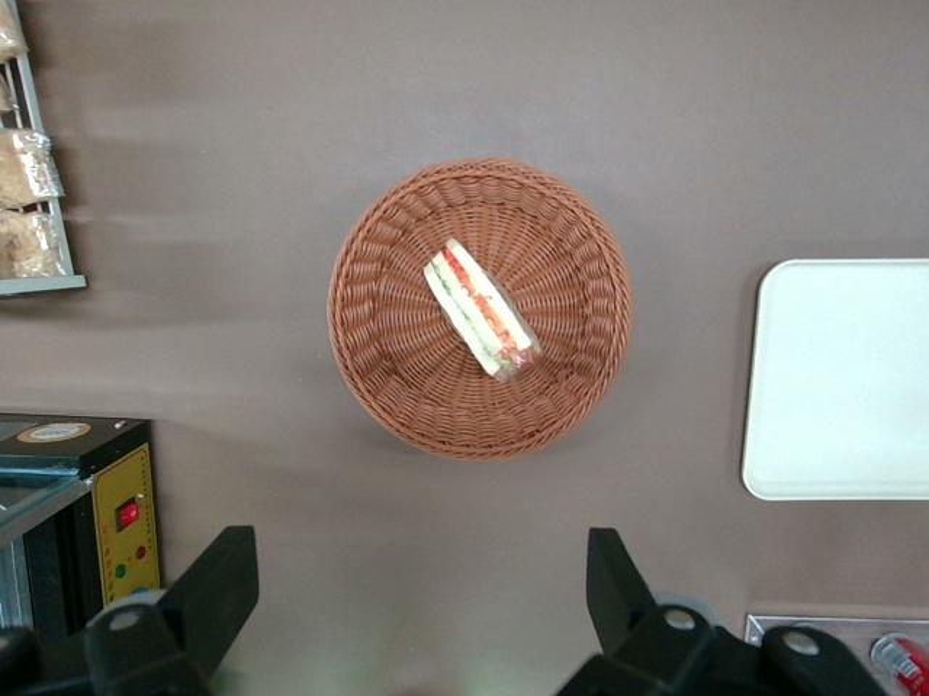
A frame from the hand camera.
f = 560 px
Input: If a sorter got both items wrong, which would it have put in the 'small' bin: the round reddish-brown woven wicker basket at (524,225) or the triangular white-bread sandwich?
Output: the round reddish-brown woven wicker basket
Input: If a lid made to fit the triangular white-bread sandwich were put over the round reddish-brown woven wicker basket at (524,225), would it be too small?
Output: yes
